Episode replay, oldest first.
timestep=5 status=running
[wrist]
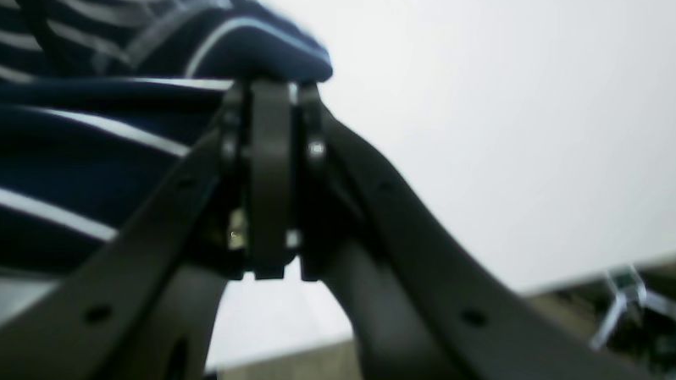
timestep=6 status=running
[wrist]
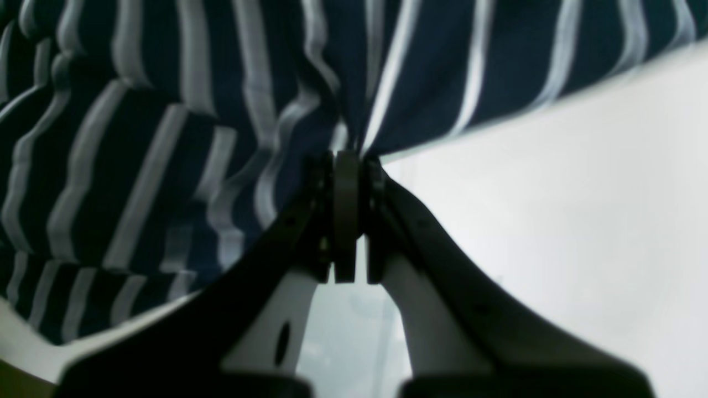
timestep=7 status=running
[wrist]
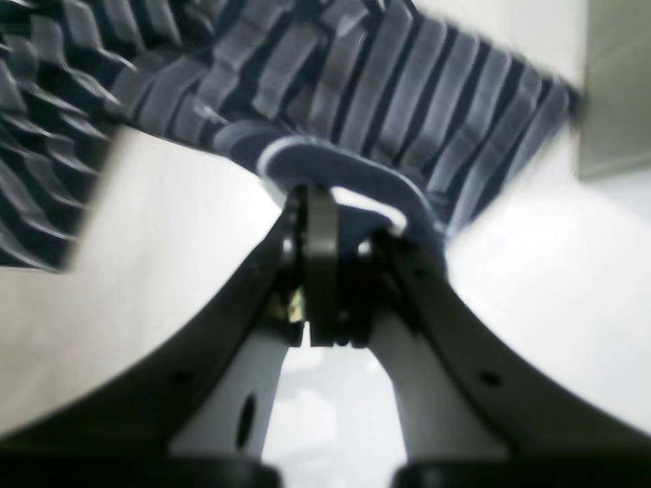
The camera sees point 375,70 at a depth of 28.1 cm.
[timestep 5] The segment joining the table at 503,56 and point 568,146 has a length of 10.7 cm.
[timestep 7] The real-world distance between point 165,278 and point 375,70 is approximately 23.4 cm.
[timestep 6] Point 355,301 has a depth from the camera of 18.3 cm.
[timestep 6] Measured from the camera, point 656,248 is 17.3 cm away.
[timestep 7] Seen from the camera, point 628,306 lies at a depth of 29.2 cm.
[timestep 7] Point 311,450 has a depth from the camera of 30.4 cm.
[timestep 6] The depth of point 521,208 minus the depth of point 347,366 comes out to -3.0 cm.
